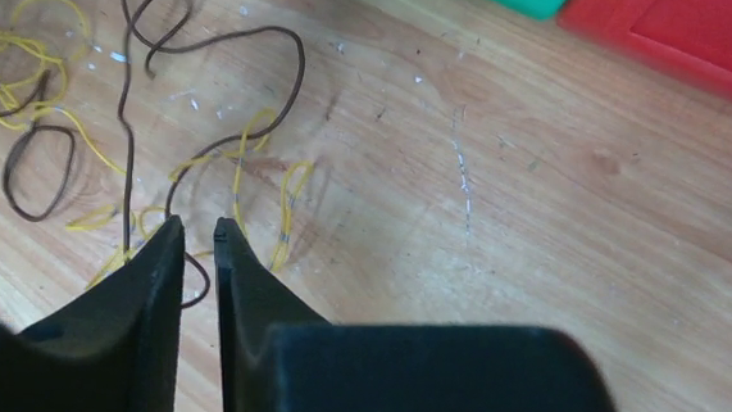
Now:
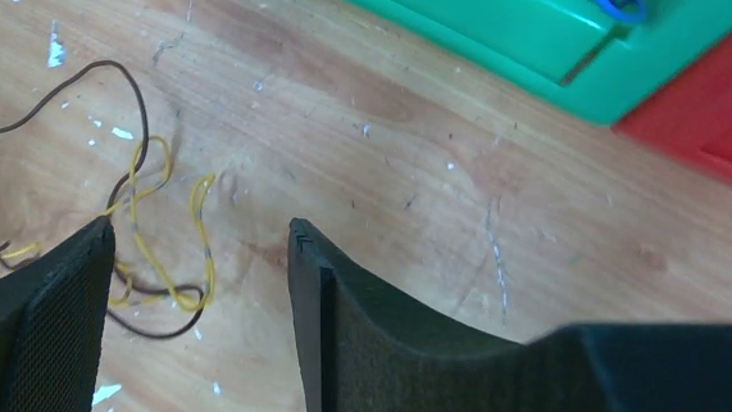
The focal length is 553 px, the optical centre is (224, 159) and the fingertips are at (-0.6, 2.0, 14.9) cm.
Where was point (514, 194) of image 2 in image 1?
[477, 105]
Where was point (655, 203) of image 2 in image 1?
[608, 110]
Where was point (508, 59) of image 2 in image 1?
out of view
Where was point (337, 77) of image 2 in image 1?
[315, 1]
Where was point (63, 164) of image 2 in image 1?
[65, 88]
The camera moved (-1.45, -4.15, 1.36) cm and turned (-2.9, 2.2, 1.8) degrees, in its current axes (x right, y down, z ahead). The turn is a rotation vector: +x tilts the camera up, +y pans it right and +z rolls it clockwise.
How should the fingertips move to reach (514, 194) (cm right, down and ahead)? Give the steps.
In image 1: (477, 105)
Lens distortion: small
Without the rotation = (477, 105) rotated by (2.9, -2.2, -1.8) degrees = (451, 70)
Shift in y = 70 - 194 = -124 px
Pixels from centre = 70 - 159 = -89 px
Depth = (focal length × move down - pixels from centre × move ahead) / shift = (553 × (-4.15) - (-89) × 1.36) / (-124) = (-2294.95 - (-121.04)) / (-124) = -2173.91 / (-124) = 17.5 cm
Right of the camera = (x - centre x) × depth / focal length = (514 - 224) × 17.5 / 553 = 9.2 cm
Down from the camera = (y - centre y) × depth / focal length = (194 - 159) × 17.5 / 553 = 1.1 cm
Offset = (right, down, depth) - fingertips = (9.2, 1.1, 17.5) - (-0.6, 2.0, 14.9) = (9.8, -0.9, 2.6) cm
Between the fingers? no
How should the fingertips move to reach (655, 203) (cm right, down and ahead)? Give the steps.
In image 1: (608, 110)
Lens distortion: small
Without the rotation = (608, 110) rotated by (2.9, -2.2, -1.8) degrees = (577, 72)
Shift in y = 72 - 203 = -131 px
Pixels from centre = 72 - 159 = -87 px
Depth = (focal length × move down - pixels from centre × move ahead) / shift = (553 × (-4.15) - (-87) × 1.36) / (-131) = (-2294.95 - (-118.32)) / (-131) = -2176.63 / (-131) = 16.6 cm
Right of the camera ≈ 13.1 cm
Down from the camera ≈ 1.3 cm
Offset = (right, down, depth) - fingertips = (13.1, 1.3, 16.6) - (-0.6, 2.0, 14.9) = (13.7, -0.7, 1.7) cm
Between the fingers? no
